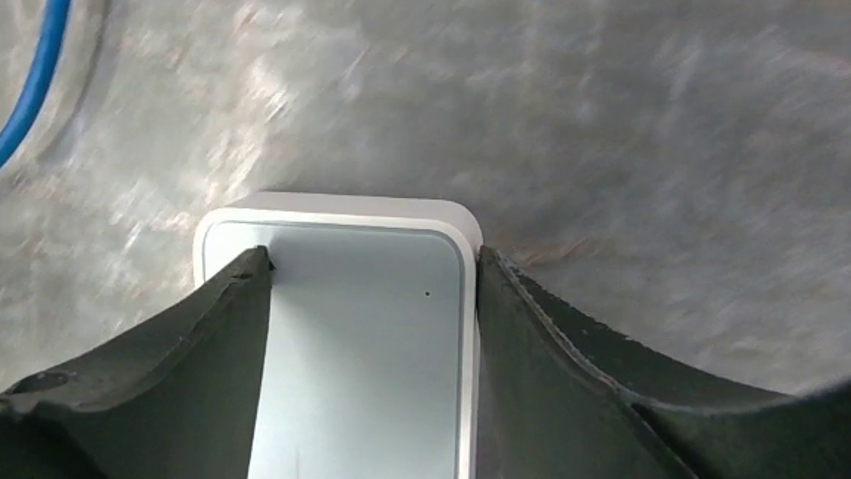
- Measure how far the flat pale grey-white switch box @ (362, 379) is from the gripper's fingertips. Measure in centimetres. Answer in JSON.
- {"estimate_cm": 2.8}
